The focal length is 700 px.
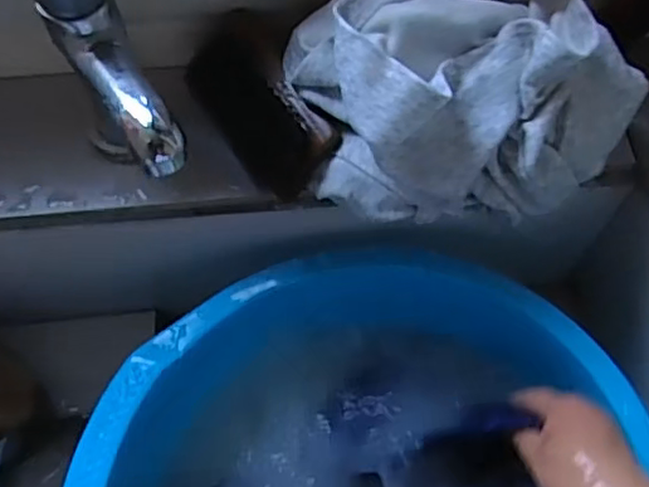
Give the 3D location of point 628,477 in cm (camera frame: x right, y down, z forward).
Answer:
(17.7, 13.7, 39.9)

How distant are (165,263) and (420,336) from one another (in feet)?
0.933

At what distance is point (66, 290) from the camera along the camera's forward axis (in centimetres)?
66.0

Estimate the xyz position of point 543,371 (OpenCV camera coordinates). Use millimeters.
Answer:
(160, 93, 500)

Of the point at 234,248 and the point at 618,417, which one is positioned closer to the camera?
the point at 618,417

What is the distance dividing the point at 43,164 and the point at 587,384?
415mm

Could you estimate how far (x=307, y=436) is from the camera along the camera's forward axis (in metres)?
0.542

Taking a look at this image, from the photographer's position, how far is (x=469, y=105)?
0.434 m

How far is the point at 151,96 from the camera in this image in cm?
38.5

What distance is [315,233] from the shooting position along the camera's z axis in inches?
29.15

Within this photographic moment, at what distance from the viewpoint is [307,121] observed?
459 millimetres

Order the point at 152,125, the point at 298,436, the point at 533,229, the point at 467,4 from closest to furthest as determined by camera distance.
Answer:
the point at 152,125 → the point at 467,4 → the point at 298,436 → the point at 533,229

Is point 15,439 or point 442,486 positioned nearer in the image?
point 442,486

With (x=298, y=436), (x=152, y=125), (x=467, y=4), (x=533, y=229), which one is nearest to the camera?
(x=152, y=125)

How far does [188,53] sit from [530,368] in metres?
0.333

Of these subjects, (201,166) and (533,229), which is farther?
(533,229)

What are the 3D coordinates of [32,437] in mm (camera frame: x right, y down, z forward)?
(-230, 153, 585)

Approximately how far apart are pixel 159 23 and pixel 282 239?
0.303 meters

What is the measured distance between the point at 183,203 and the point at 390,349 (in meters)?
0.194

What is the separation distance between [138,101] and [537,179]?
0.796ft

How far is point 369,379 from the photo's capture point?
1.817 feet

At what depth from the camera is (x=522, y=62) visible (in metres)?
0.422

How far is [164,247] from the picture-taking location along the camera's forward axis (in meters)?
0.716
